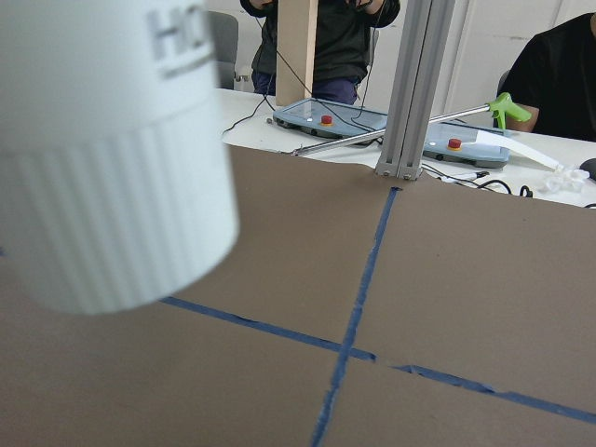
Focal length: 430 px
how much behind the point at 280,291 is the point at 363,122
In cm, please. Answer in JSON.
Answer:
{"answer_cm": 70.4}
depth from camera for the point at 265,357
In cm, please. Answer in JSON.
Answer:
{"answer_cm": 37.2}
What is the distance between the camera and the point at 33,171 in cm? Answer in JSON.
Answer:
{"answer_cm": 13.0}
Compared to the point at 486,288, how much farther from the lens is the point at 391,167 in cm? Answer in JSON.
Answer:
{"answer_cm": 20.5}
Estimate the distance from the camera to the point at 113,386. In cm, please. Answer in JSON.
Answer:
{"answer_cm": 33.8}
